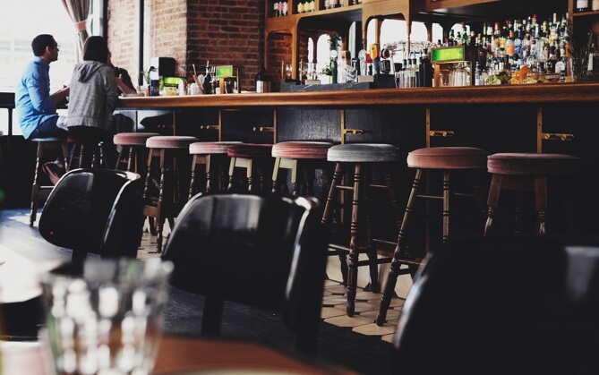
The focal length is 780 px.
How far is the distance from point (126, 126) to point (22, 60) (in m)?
3.29

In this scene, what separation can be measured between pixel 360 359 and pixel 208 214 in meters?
1.71

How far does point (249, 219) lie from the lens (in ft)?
5.19

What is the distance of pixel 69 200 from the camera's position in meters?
2.11

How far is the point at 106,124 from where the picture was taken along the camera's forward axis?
261 inches

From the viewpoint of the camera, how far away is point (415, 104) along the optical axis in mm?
3768

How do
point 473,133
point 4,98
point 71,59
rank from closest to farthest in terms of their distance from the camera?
point 473,133 < point 4,98 < point 71,59

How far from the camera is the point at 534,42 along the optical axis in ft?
19.8

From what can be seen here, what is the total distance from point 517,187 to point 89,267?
2806mm

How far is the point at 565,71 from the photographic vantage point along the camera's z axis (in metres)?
5.28

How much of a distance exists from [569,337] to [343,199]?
3722 mm

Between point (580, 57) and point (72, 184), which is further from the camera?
point (580, 57)

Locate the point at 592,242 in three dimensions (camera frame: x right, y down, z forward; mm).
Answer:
(410, 76, 1089)

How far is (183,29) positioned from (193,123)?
2.55m

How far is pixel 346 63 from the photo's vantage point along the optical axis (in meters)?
6.68

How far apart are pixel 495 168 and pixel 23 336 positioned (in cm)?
221

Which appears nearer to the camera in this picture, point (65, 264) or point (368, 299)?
point (65, 264)

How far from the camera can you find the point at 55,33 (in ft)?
32.0

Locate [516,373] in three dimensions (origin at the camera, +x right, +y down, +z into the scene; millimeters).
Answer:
(299, 257, 1072)

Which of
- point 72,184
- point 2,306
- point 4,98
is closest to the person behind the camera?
point 2,306

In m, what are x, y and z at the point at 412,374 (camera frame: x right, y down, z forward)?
(0.16, 0.26, 1.08)

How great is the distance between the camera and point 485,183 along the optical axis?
4000mm
